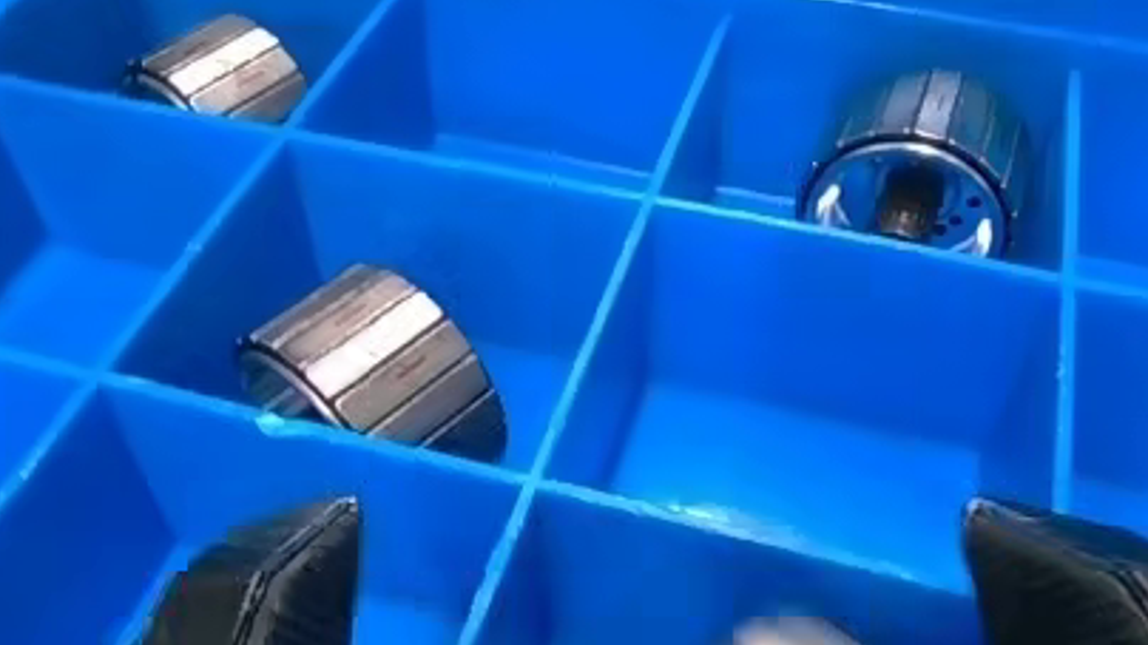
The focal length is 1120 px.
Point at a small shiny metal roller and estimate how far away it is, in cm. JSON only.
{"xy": [370, 362], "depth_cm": 14.1}
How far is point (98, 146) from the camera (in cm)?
16.8
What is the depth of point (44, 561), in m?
0.129
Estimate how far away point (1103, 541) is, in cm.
8.5
